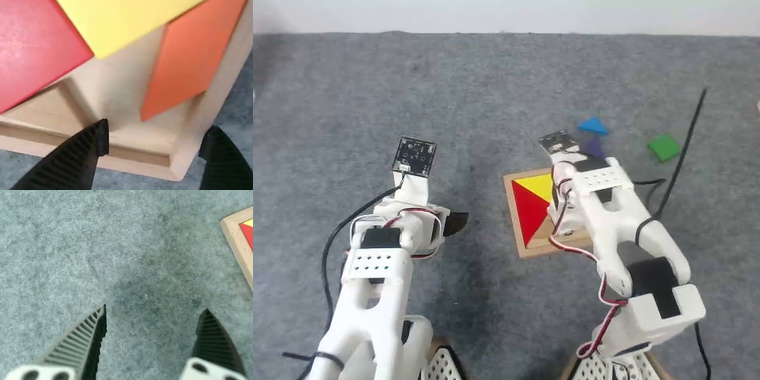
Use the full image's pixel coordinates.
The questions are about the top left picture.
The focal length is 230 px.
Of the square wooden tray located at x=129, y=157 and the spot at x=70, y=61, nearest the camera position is the spot at x=70, y=61.
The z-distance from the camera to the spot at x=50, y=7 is 0.091 metres.
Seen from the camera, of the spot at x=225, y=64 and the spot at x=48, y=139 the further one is the spot at x=48, y=139.
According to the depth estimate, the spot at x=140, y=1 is 0.090 metres from the camera.
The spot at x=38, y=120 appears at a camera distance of 0.118 metres.
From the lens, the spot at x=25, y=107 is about 0.113 metres away.
